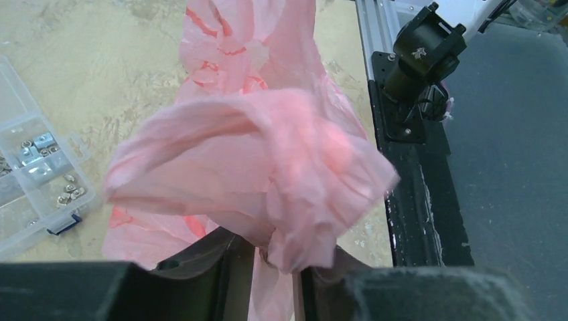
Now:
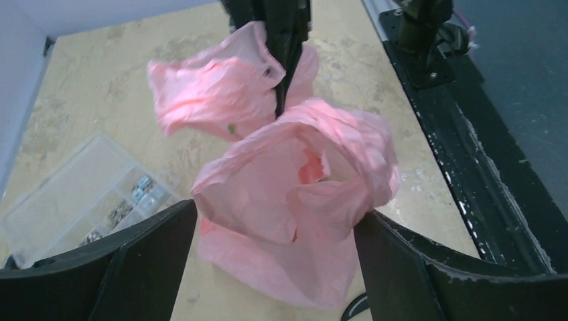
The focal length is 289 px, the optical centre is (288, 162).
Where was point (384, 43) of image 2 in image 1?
[369, 81]
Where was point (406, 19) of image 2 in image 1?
[400, 67]
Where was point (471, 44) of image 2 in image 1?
[447, 114]
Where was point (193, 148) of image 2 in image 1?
[126, 121]
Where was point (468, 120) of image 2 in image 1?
[427, 187]
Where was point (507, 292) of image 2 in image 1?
on the gripper
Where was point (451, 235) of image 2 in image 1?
hidden
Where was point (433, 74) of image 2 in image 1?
[408, 130]
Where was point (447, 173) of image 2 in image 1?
[394, 236]
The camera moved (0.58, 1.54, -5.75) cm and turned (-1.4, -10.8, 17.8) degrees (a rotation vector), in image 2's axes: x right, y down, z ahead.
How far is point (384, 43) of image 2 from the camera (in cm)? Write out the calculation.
In image 1: (369, 81)
Lens distortion: small
With the camera's turn undone = (369, 81) rotated by (1.4, 10.8, -17.8) degrees = (399, 37)
Shift in x = 399 - 384 = 15 px
Pixels from centre = 399 - 288 = 111 px
Depth = (focal length × move right - pixels from centre × move ahead) / shift = (289 × 0.58 - 111 × (-5.75)) / 15 = (167.62 - (-638.25)) / 15 = 805.87 / 15 = 53.7 cm
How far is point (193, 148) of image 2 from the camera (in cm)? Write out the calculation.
In image 1: (126, 121)
Lens distortion: small
With the camera's turn undone = (126, 121) rotated by (1.4, 10.8, -17.8) degrees = (185, 157)
Shift in y = 157 - 148 = 9 px, too small to triangulate
Estimated depth ≈ 48.0 cm
